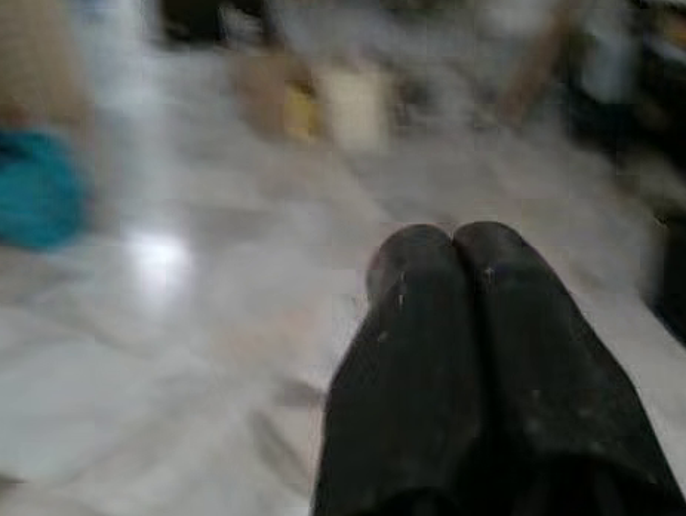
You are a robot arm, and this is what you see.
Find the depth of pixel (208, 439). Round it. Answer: That's 1.06 m.
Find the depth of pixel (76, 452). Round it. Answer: That's 1.05 m.
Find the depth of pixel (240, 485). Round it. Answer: That's 0.98 m.
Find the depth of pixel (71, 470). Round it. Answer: That's 1.02 m.
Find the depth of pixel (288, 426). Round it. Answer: That's 1.08 m.
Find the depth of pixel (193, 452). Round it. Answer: That's 1.04 m.
